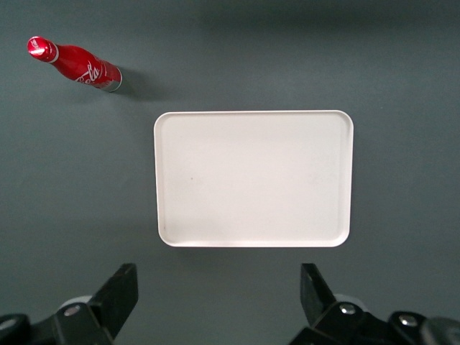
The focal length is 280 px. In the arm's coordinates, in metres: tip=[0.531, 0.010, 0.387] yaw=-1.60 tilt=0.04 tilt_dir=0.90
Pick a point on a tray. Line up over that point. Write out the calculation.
Tray: at (248, 179)
Going straight down, the gripper lands at: (235, 179)
Error right in the image ≈ 0.025 m
Error up in the image ≈ 0.000 m
Image right, in the arm's axes = (cos(yaw), sin(yaw)) = (cos(-1.60), sin(-1.60)) = (-0.029, -1.000)
Image up, in the arm's axes = (-sin(yaw), cos(yaw)) = (1.000, -0.029)
Move = error right × image right + error up × image up = 0.025 × (-0.029, -1.000) + 0.000 × (1.000, -0.029) = (-0.001, -0.025) m
Target = tip + move = (0.531, 0.010) + (-0.001, -0.025) = (0.530, -0.015) m
Length of the move = √((-0.001)² + (-0.025)²) = 0.025 m
Lined up already (within 0.02 m)? 0.025 ≥ 0.02, so no
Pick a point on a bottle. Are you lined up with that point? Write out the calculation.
Bottle: at (74, 61)
Going straight down, the gripper lands at: (235, 179)
Error right in the image ≈ -0.227 m
Error up in the image ≈ 0.193 m
Image right, in the arm's axes = (cos(yaw), sin(yaw)) = (cos(-1.60), sin(-1.60)) = (-0.029, -1.000)
Image up, in the arm's axes = (-sin(yaw), cos(yaw)) = (1.000, -0.029)
Move = error right × image right + error up × image up = -0.227 × (-0.029, -1.000) + 0.193 × (1.000, -0.029) = (0.200, 0.221) m
Target = tip + move = (0.531, 0.010) + (0.200, 0.221) = (0.731, 0.231) m
Length of the move = √(0.200² + 0.221²) = 0.298 m
Lined up (within 0.02 m)? 0.298 ≥ 0.02, so no
